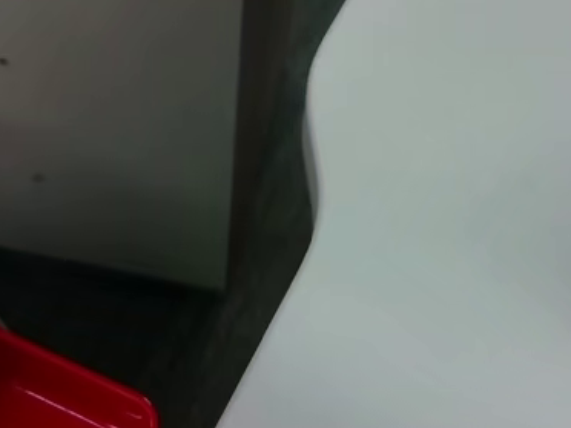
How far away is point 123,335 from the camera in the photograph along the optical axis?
3.304 ft

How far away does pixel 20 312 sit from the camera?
1.015m

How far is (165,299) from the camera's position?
1.027 meters

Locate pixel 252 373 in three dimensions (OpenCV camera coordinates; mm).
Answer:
(-8, 38, 220)

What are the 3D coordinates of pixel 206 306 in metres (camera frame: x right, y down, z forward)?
(-0.086, 0.101, 1.026)

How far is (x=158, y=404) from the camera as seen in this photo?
97.2 cm

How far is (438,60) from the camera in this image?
26.6cm

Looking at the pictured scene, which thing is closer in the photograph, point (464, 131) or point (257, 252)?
point (464, 131)

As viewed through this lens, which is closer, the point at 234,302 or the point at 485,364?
the point at 485,364

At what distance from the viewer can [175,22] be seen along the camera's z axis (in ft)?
2.125

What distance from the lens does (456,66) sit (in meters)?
0.265

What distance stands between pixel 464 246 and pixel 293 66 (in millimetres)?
956

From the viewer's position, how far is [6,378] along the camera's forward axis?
716 mm

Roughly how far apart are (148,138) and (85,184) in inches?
4.57

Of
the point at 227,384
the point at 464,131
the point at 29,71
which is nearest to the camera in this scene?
the point at 464,131

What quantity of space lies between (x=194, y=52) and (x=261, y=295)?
0.420 metres

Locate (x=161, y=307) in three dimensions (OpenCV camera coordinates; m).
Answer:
(-0.133, 0.102, 1.023)

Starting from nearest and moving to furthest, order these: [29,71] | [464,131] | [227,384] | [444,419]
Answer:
[444,419]
[464,131]
[29,71]
[227,384]

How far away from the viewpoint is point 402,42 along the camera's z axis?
0.882 ft

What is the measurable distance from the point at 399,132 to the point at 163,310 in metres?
0.795

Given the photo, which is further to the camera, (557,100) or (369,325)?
(557,100)

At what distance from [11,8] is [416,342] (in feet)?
1.759

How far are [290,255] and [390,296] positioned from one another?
83.1 centimetres
